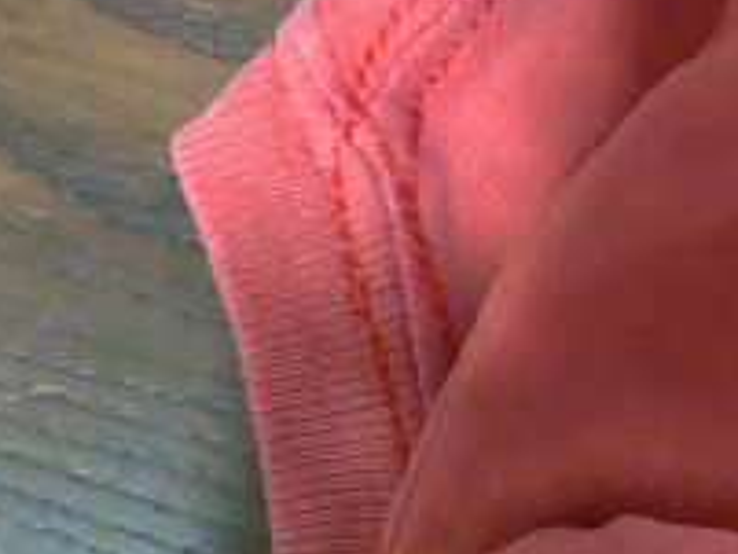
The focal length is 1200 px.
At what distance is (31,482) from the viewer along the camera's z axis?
123 millimetres

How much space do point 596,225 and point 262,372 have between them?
0.036 metres

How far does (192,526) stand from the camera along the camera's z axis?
0.122 meters

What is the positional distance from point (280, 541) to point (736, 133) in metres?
0.059

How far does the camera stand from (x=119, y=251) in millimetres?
125

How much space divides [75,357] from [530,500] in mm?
49

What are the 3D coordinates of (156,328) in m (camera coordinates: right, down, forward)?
(-0.022, 0.005, 0.124)

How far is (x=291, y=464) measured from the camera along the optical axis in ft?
0.387

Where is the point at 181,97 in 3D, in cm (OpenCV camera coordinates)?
(-1.9, -1.9, 12.7)

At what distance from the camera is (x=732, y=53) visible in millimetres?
110

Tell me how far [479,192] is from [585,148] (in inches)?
0.46

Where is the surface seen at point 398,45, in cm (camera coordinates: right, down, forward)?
(0.3, -2.3, 11.9)

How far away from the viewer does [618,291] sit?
0.367ft

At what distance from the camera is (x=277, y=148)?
0.120 m

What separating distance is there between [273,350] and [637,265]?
0.120ft

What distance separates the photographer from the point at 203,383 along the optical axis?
123mm

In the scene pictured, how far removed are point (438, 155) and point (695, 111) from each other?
0.086 ft

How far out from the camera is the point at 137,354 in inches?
4.88
